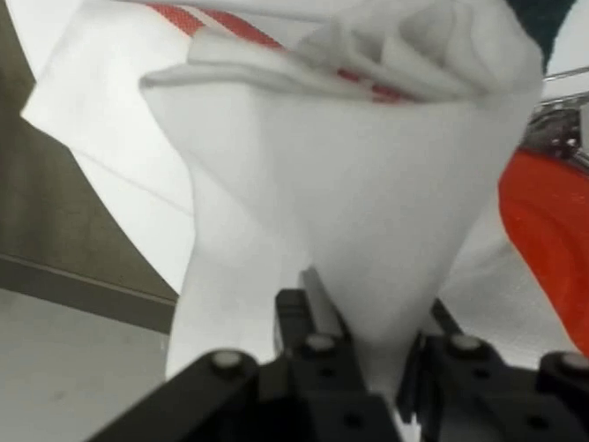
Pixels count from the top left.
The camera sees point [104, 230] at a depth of 1522 millimetres.
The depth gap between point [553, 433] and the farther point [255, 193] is 64 millimetres.
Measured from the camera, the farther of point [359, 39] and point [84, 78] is point [84, 78].
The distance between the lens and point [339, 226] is 147 millimetres.
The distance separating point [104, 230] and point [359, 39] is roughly 1440 millimetres.
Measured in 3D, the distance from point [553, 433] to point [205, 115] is 105 millimetres.
